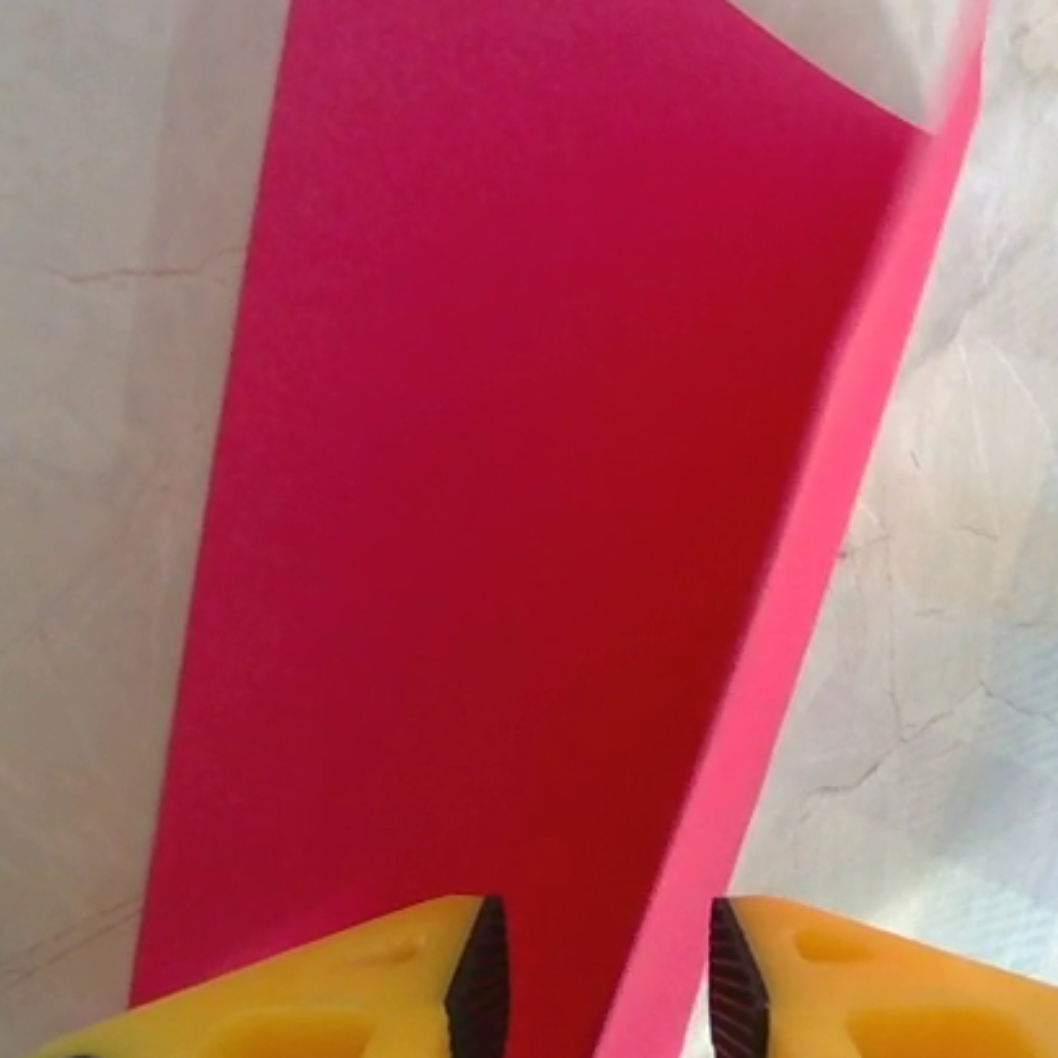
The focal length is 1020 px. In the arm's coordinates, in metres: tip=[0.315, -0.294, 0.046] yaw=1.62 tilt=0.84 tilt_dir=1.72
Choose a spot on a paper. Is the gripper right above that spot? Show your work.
Paper: pixel (575, 319)
Spot straight below the gripper: (455, 850)
Offset right in the picture ≈ 0.018 m
Offset up in the picture ≈ 0.053 m
Picture right, in the arm's axes = (cos(yaw), sin(yaw)) = (cos(1.62), sin(1.62)) = (-0.049, 0.999)
Picture up, in the arm's axes = (-sin(yaw), cos(yaw)) = (-0.999, -0.049)
Move = offset right * picture right + offset up * picture up = 0.018 * (-0.049, 0.999) + 0.053 * (-0.999, -0.049) = (-0.054, 0.015) m
New position = tip + move = (0.315, -0.294) + (-0.054, 0.015) = (0.261, -0.279) m
Distance to move = sqrt((-0.054)^2 + 0.015^2) = 0.056 m
Lined up (within 0.02 m)? 0.056 >= 0.02, so no
